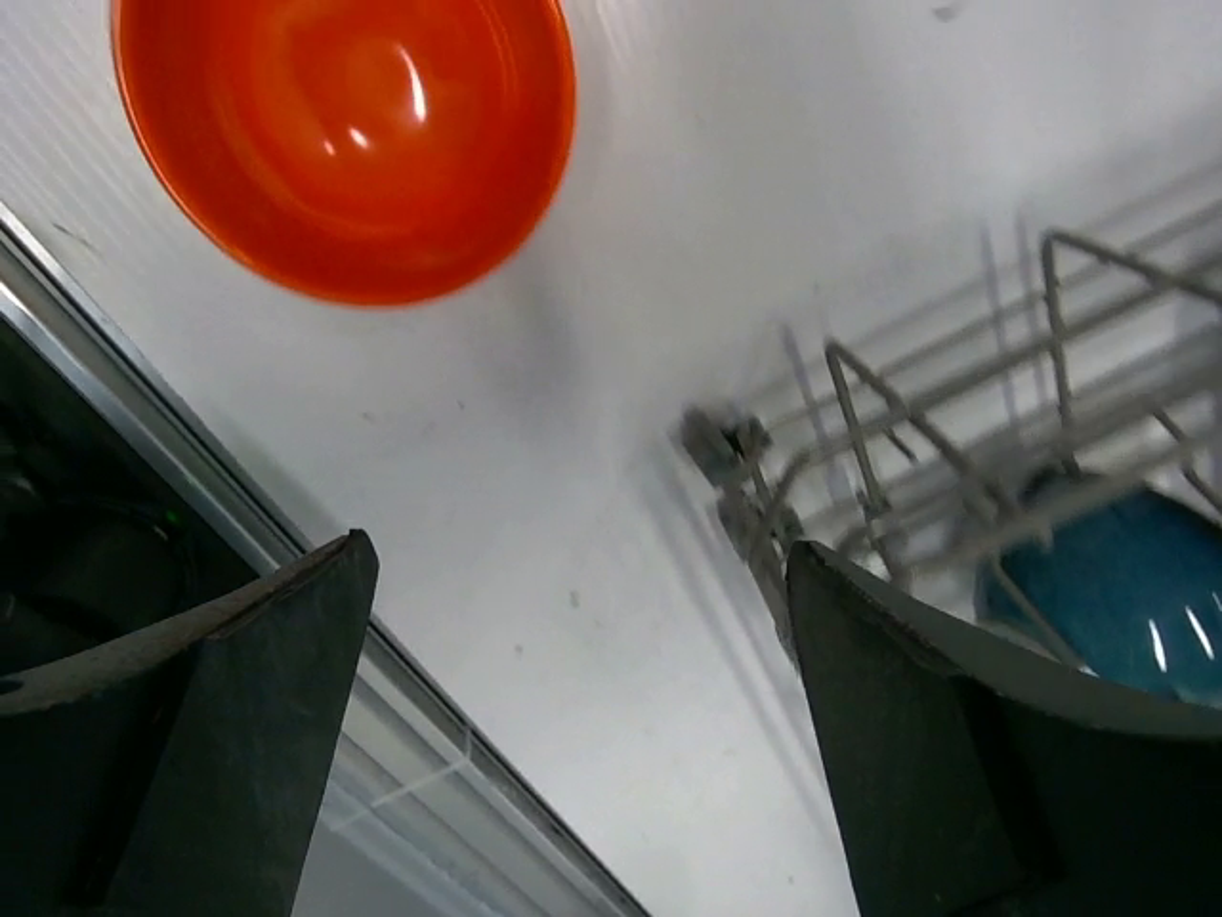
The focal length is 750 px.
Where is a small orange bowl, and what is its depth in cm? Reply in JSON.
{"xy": [367, 148], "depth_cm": 22.3}
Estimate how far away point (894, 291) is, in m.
0.30
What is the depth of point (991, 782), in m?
0.07
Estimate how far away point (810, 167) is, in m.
0.27
